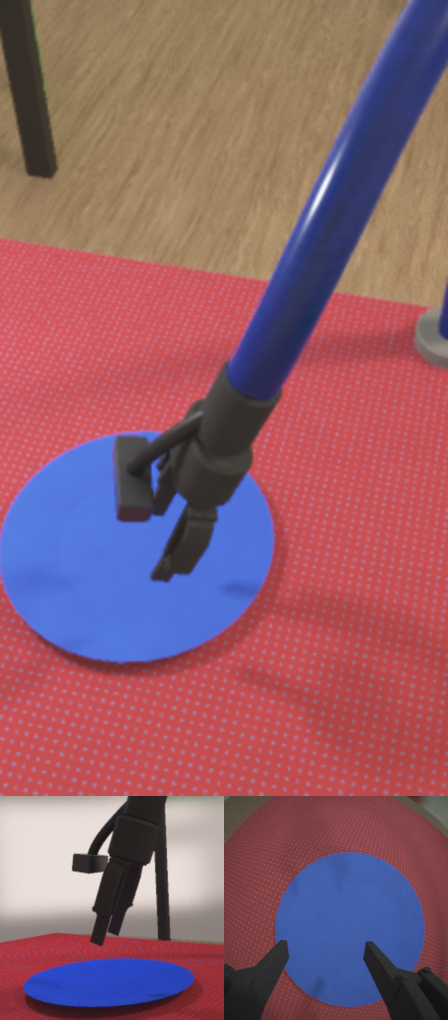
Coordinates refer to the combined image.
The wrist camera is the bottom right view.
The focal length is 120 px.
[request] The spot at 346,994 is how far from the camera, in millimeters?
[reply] 143
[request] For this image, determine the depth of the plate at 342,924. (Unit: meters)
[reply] 0.17
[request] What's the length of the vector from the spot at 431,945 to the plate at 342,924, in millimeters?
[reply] 215
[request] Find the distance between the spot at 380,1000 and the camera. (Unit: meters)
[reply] 0.16
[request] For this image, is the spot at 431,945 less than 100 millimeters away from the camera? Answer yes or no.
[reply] No.
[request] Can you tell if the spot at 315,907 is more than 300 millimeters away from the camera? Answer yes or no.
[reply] No.
